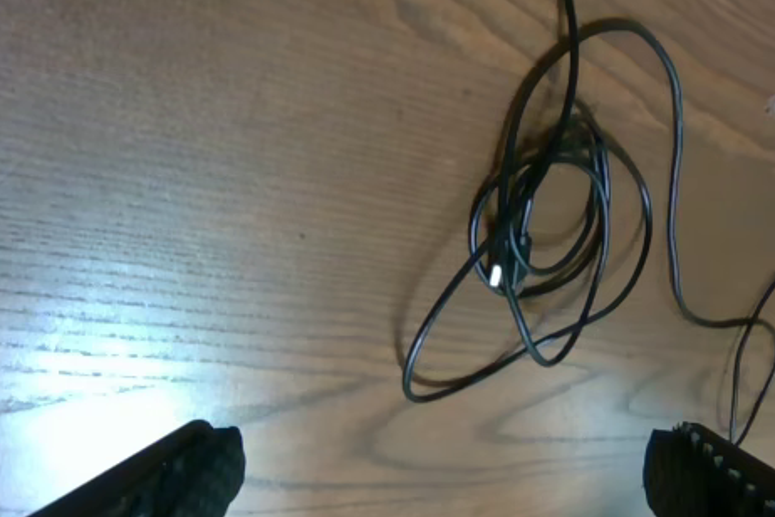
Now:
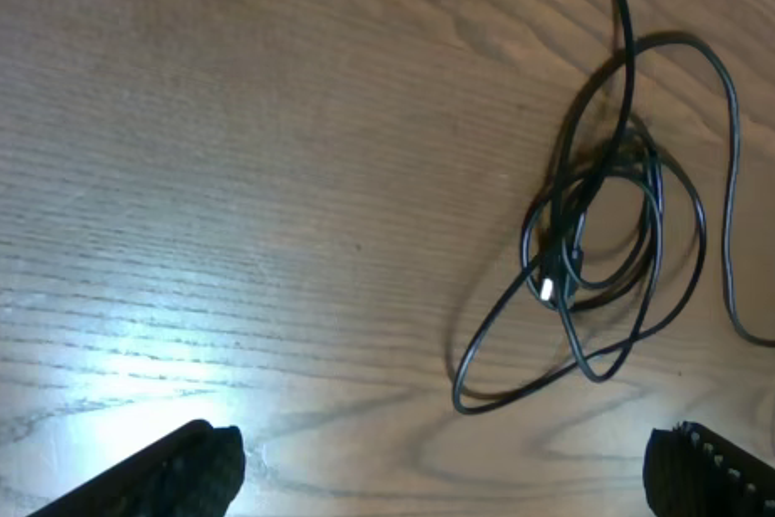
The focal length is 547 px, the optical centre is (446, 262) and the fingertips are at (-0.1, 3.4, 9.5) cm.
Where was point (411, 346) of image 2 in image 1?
[359, 335]
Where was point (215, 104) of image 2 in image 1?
[144, 88]
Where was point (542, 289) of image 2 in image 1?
[491, 275]
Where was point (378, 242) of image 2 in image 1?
[323, 230]
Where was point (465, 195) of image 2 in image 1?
[412, 182]
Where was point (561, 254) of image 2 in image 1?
[509, 240]
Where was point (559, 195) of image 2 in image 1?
[506, 181]
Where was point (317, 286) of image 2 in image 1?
[260, 276]
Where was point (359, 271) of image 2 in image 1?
[304, 260]
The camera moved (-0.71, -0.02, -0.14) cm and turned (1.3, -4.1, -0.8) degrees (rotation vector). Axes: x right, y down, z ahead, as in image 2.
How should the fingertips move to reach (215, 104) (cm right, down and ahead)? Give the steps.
In image 1: (144, 88)
Lens distortion: small, but there's too little parallax to triangulate reliably
Depth by eye ≈ 21.4 cm
Right of the camera = (x - centre x) × depth / focal length = (215 - 446) × 21.4 / 547 = -9.0 cm
Down from the camera = (y - centre y) × depth / focal length = (104 - 262) × 21.4 / 547 = -6.2 cm
From the fingertips = (right, down, depth) - fingertips = (-9.0, -6.2, 21.4) - (-0.1, 3.4, 9.5) = (-8.9, -9.6, 11.9) cm
Between the fingers? no
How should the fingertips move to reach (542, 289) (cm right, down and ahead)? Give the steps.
In image 1: (491, 275)
Lens distortion: small
Corrected for the turn = (491, 275) rotated by (-1.3, 4.1, 0.8) degrees = (530, 289)
Shift in x = 530 - 542 = -12 px
Pixels from centre = 530 - 446 = 84 px
Depth = (focal length × move right - pixels from centre × move ahead) / shift = (547 × (-0.71) - 84 × (-0.14)) / (-12) = (-388.37 - (-11.76)) / (-12) = -376.61 / (-12) = 31.4 cm
Right of the camera = (x - centre x) × depth / focal length = (542 - 446) × 31.4 / 547 = 5.5 cm
Down from the camera = (y - centre y) × depth / focal length = (289 - 262) × 31.4 / 547 = 1.5 cm
From the fingertips = (right, down, depth) - fingertips = (5.5, 1.5, 31.4) - (-0.1, 3.4, 9.5) = (5.6, -1.9, 21.9) cm
Between the fingers? no
